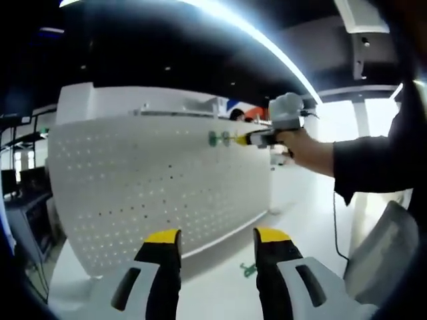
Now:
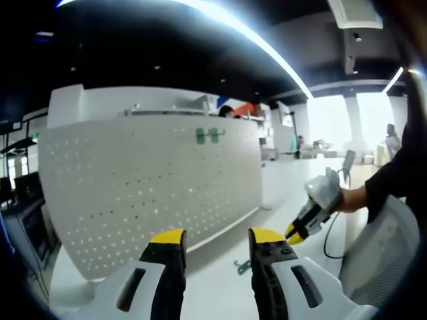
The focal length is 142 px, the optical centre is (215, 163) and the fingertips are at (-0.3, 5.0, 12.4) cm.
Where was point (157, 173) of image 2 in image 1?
[168, 173]
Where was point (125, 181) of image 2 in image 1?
[135, 180]
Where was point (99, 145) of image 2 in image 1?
[109, 144]
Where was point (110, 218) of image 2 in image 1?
[119, 216]
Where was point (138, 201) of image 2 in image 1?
[148, 201]
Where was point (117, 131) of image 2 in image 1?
[126, 130]
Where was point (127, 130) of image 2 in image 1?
[136, 130]
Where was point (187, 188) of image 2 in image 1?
[197, 190]
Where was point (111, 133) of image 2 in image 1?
[122, 132]
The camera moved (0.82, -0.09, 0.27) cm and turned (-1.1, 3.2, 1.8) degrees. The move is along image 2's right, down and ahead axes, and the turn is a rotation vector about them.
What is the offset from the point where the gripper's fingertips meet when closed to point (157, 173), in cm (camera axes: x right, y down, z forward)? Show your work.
Match in image 1: (168, 173)
Lens distortion: small
With the camera's turn undone = (168, 173) rotated by (1.1, -3.2, -1.8) degrees = (159, 172)
Shift in x = 159 − 157 = 2 px, too small to triangulate
Depth by eye ≈ 29.8 cm
Right of the camera ≈ -12.9 cm
Down from the camera ≈ 2.2 cm
Offset = (right, down, depth) − fingertips = (-12.9, 2.2, 29.8) − (-0.3, 5.0, 12.4) = (-12.6, -2.8, 17.4) cm
Between the fingers? no
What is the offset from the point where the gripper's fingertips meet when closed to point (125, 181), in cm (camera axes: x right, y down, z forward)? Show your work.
Match in image 1: (135, 180)
Lens distortion: too large to triangulate
Depth by eye ≈ 24.8 cm
Right of the camera ≈ -18.6 cm
Down from the camera ≈ 3.7 cm
Offset = (right, down, depth) − fingertips = (-18.6, 3.7, 24.8) − (-0.3, 5.0, 12.4) = (-18.3, -1.3, 12.4) cm
Between the fingers? no
